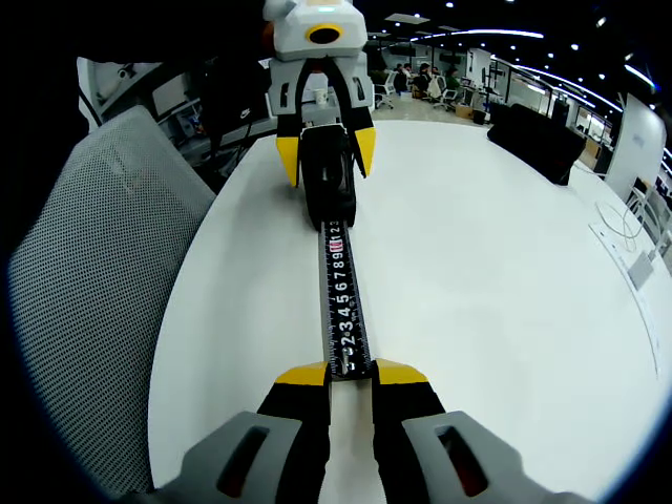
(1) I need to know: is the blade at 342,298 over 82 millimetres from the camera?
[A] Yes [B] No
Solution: [A] Yes
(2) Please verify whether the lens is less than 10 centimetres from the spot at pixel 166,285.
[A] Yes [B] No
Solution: [B] No
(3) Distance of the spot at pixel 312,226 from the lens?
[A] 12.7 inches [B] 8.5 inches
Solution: [B] 8.5 inches
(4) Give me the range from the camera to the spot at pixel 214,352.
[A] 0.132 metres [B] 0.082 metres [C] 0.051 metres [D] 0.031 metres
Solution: [A] 0.132 metres
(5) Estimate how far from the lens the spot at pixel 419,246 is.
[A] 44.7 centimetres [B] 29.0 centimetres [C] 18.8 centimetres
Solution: [C] 18.8 centimetres
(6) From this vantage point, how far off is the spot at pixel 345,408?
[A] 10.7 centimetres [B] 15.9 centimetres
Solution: [A] 10.7 centimetres
